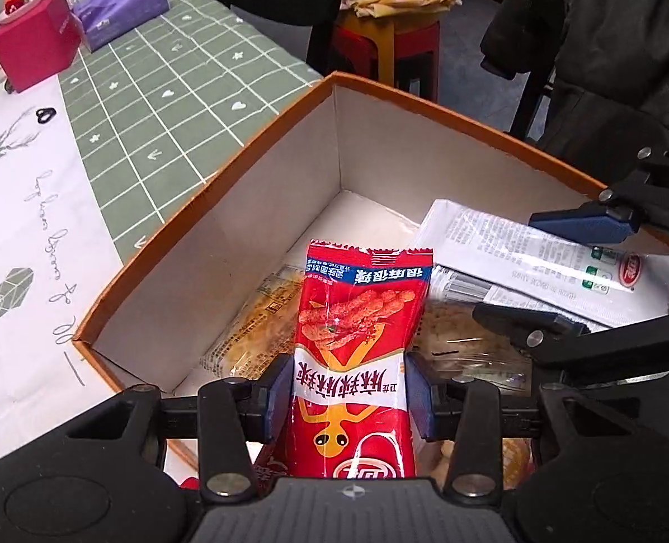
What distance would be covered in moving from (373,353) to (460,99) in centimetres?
152.0

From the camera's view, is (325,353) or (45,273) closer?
(325,353)

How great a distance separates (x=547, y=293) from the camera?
166mm

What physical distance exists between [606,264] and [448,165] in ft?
0.38

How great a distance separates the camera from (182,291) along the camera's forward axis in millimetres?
218

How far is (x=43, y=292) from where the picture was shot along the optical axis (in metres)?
0.31

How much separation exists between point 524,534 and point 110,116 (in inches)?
20.70

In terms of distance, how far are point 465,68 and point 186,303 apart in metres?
1.68

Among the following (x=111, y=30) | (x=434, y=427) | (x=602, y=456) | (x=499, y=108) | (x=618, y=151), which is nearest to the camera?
(x=602, y=456)

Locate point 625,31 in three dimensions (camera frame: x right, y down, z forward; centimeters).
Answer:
(37.2, -30.9, 37.3)

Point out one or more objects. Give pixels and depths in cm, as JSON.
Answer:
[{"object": "packet", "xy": [356, 338], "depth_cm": 15.7}]

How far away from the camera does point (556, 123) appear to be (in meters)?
0.50

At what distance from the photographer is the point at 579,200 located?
0.651ft

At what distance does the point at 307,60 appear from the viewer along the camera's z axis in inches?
24.78

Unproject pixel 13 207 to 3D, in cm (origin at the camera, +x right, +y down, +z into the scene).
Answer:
(-36.5, -7.0, 36.6)

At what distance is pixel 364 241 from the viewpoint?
0.31 metres

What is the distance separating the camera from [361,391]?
139mm

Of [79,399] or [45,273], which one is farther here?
[45,273]
